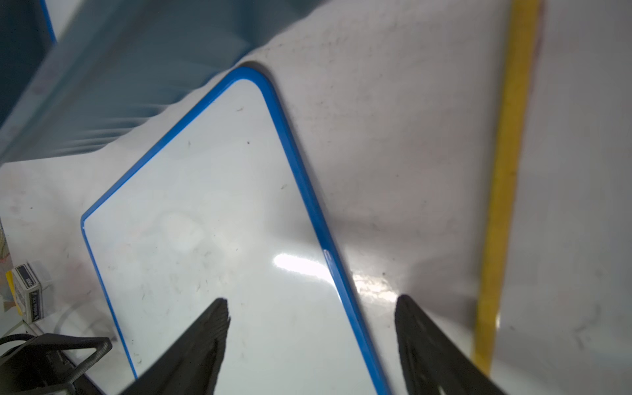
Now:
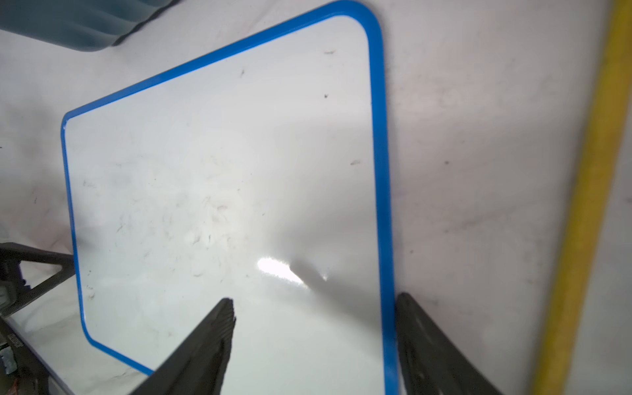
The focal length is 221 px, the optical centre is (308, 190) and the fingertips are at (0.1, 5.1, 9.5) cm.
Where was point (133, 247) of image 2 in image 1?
[157, 309]
